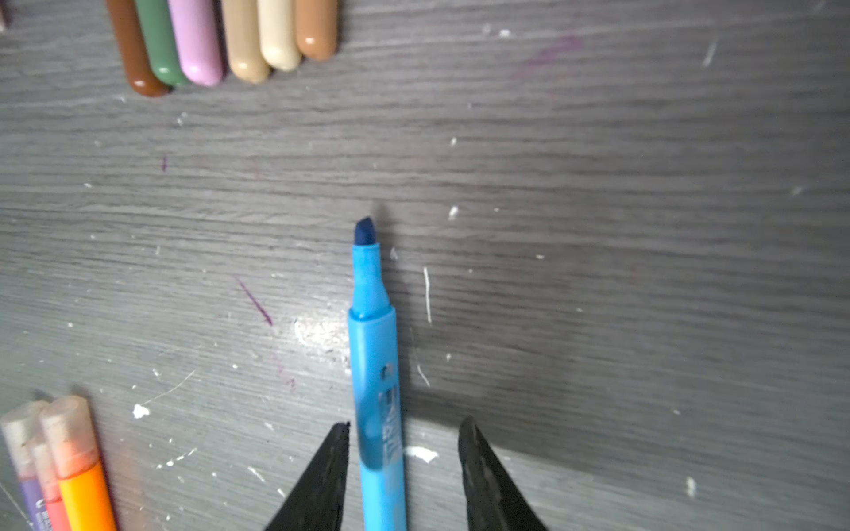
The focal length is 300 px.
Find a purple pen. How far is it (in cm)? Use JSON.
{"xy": [196, 28], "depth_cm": 8.0}
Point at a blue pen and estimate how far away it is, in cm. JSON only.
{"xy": [373, 340], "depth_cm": 8.5}
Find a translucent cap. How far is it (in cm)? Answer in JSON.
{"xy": [66, 417], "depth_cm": 14.4}
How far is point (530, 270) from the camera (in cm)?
8.3
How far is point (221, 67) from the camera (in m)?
0.087
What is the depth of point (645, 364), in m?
0.082
